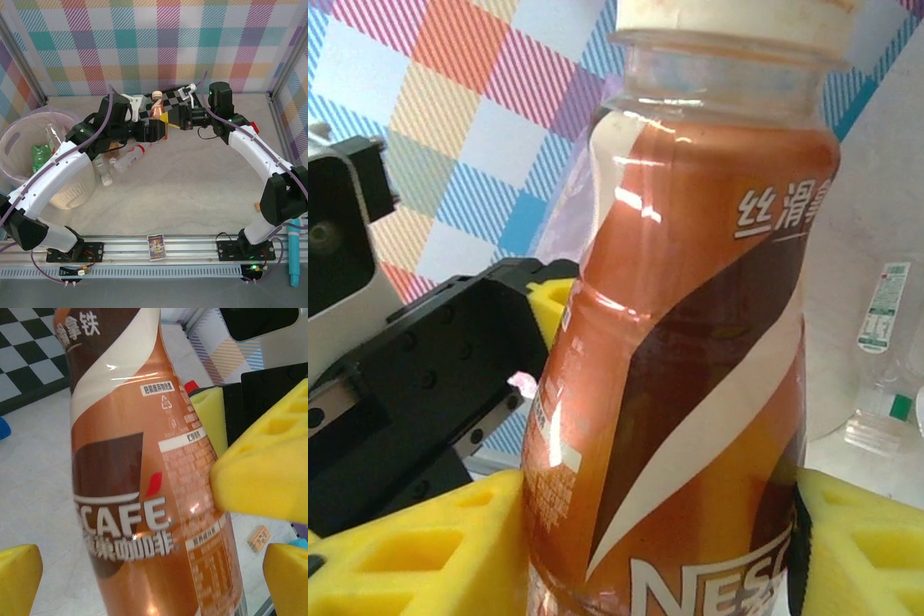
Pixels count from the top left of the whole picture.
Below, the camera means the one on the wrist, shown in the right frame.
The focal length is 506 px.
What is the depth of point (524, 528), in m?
0.085
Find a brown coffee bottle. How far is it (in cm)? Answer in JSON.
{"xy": [680, 360], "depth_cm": 7.0}
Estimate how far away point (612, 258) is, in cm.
7.2
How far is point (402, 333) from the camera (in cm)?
15.7
